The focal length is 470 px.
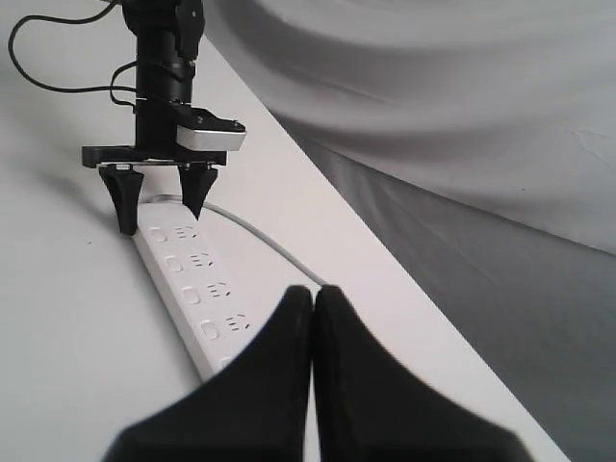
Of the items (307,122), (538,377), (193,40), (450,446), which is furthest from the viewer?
(307,122)

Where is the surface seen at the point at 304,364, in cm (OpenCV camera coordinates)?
(0.0, 2.7, 8.4)

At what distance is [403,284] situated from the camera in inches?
27.81

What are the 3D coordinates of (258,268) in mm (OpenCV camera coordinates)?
(-60, 69, 584)

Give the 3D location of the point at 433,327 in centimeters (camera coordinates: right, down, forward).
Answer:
(17.5, 16.1, 66.0)

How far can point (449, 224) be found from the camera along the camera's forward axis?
1183 millimetres

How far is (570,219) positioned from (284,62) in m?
0.904

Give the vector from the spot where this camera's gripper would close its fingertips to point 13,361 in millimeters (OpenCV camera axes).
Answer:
(-230, 83, 253)

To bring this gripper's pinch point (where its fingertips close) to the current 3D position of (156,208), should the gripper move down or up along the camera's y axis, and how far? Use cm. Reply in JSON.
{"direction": "up", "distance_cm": 3.8}

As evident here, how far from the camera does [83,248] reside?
48.6 cm

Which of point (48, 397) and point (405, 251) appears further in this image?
point (405, 251)

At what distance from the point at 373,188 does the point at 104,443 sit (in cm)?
105.9

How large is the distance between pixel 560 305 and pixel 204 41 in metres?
0.965

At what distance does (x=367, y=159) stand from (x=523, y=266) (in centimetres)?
48.5

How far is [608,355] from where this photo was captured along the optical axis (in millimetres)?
974

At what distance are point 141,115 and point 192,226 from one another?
133mm

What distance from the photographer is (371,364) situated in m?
0.079

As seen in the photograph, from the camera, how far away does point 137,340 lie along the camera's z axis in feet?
1.433

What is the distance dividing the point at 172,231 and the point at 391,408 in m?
0.481

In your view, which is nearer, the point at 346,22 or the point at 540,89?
the point at 540,89

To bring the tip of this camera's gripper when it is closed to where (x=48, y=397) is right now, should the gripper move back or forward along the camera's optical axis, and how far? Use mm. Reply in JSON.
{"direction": "forward", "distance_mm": 246}

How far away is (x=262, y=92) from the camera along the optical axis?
1.523m

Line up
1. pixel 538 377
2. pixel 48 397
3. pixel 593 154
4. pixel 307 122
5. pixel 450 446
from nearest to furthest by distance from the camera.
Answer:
pixel 450 446, pixel 48 397, pixel 593 154, pixel 538 377, pixel 307 122

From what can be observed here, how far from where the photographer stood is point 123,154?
48.3 centimetres

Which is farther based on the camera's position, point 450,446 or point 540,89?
point 540,89

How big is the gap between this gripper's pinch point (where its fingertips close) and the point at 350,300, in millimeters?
508

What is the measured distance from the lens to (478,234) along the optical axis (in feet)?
3.715
